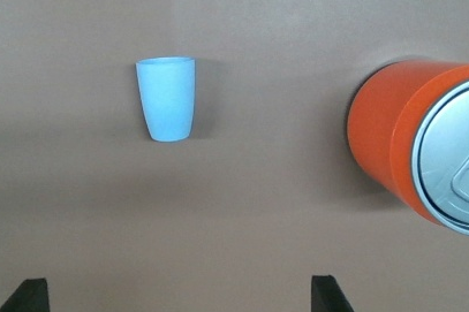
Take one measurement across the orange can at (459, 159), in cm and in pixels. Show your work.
Actual size ≈ 16.7 cm
Edges: (455, 229), (466, 63)
Apparent size = sqrt((466 - 455)^2 + (229 - 63)^2) = 166 px
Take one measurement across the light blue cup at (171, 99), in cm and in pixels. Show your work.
Actual size ≈ 6.9 cm
Edges: (141, 99), (194, 99)
Apparent size = 194 - 141 = 53 px
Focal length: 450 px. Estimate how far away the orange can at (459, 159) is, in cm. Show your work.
Depth = focal length * actual size / apparent size = 450 * 16.7 / 166 = 45.3 cm
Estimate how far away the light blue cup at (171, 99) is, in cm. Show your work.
Depth = focal length * actual size / apparent size = 450 * 6.9 / 53 = 58.6 cm
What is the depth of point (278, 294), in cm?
68.0
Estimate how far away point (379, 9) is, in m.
0.602
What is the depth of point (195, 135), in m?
0.641
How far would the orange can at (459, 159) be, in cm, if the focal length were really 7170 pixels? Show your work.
Depth = focal length * actual size / apparent size = 7170 * 16.7 / 166 = 721.3 cm
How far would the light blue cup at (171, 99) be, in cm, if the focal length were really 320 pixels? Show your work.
Depth = focal length * actual size / apparent size = 320 * 6.9 / 53 = 41.7 cm
